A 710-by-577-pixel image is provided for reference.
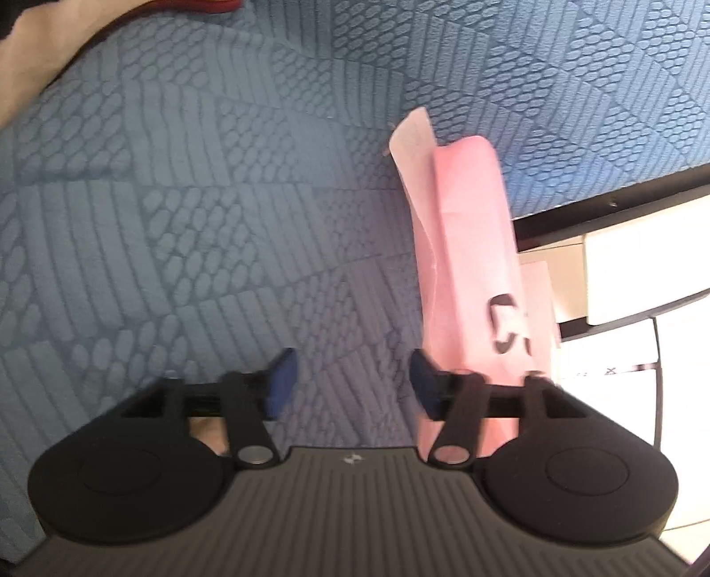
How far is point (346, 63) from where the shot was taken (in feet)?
0.785

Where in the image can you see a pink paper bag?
(470,266)

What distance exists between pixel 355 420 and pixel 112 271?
0.622 ft

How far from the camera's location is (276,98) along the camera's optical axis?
21.8 centimetres

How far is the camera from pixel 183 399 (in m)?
0.080

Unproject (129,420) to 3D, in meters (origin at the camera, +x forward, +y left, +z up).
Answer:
(0.061, 0.055, -0.032)

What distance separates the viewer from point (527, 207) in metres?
0.340

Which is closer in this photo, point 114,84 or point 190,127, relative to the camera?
point 114,84

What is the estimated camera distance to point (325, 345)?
0.219 metres

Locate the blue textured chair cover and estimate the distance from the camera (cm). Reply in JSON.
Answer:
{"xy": [222, 199], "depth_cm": 17.1}

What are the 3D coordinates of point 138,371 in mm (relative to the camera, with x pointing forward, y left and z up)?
(119, 96, -37)

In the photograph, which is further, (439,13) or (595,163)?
(595,163)

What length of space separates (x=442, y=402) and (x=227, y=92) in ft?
0.719

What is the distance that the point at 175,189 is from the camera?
0.483 feet

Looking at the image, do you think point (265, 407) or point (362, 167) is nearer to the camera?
point (265, 407)

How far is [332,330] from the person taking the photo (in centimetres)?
22.7

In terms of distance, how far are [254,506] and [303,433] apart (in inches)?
6.07

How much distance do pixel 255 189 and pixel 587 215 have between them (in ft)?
1.252

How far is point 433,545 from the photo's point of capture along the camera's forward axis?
0.127 ft
